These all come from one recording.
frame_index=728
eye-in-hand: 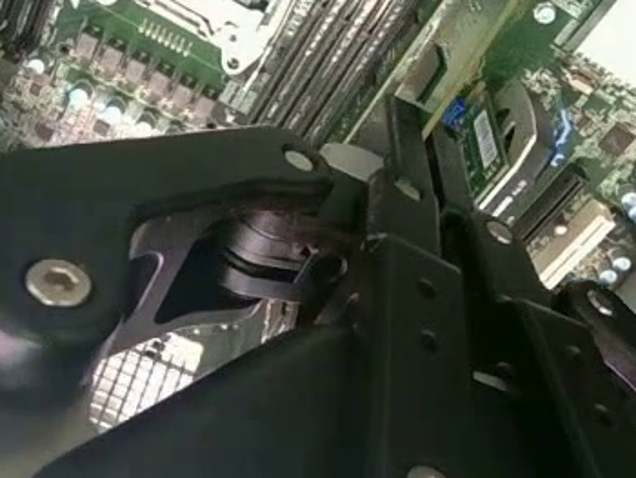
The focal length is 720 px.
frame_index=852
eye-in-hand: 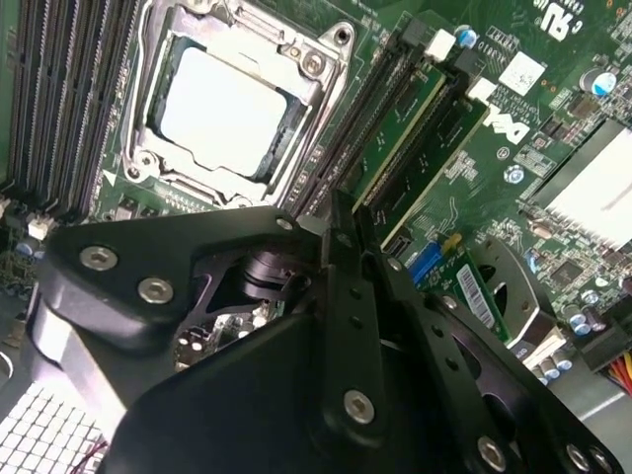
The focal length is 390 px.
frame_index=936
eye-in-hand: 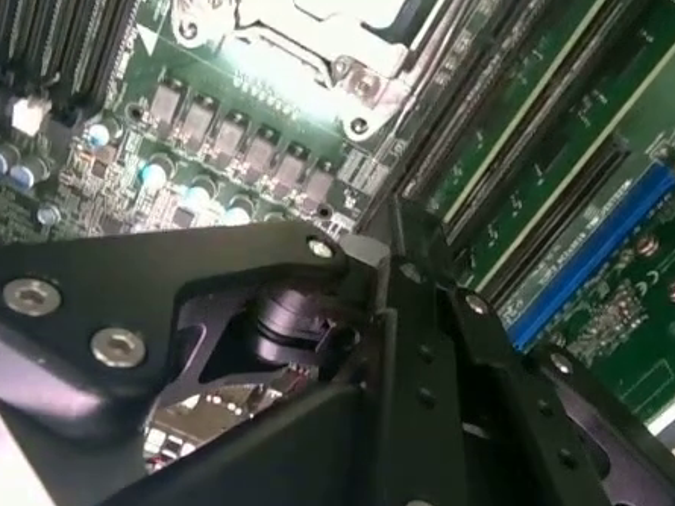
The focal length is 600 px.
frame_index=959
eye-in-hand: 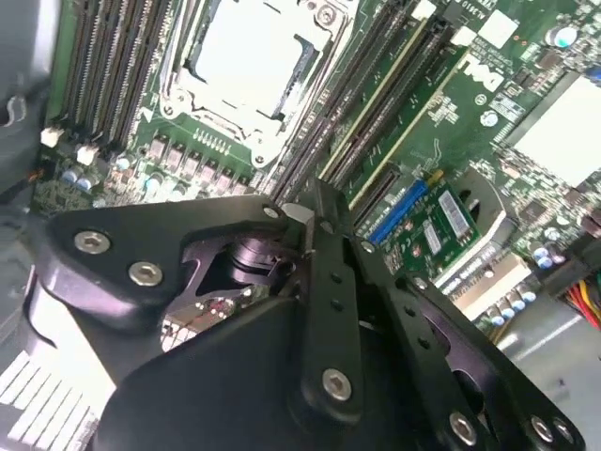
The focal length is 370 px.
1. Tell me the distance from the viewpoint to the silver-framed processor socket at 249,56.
17.8 cm.
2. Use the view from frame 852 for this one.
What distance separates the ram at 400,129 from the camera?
14.6 cm.
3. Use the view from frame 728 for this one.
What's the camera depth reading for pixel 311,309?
11.3 cm.
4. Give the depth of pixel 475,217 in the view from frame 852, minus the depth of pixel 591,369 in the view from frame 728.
9.2 cm.
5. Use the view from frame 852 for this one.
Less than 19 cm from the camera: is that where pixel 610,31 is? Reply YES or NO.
YES.
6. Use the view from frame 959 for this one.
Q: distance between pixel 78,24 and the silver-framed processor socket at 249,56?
8.6 cm.
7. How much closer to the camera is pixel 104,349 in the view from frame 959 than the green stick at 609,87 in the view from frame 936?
8.9 cm.
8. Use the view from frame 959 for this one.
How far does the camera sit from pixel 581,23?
16.6 cm.
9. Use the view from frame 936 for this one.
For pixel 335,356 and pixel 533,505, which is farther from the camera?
Pixel 335,356.
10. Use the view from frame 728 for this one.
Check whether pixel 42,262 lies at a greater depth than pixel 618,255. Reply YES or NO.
NO.
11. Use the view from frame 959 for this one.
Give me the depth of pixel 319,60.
18.0 cm.
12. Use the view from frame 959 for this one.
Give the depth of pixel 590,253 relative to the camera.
21.3 cm.
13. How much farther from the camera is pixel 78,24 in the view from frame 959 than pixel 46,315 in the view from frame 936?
10.9 cm.
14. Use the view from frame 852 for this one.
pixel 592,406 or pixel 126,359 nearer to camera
Pixel 126,359.
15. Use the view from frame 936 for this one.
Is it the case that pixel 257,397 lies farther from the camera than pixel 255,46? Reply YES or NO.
YES.
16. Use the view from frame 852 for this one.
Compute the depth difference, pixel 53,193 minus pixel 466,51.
5.5 cm.
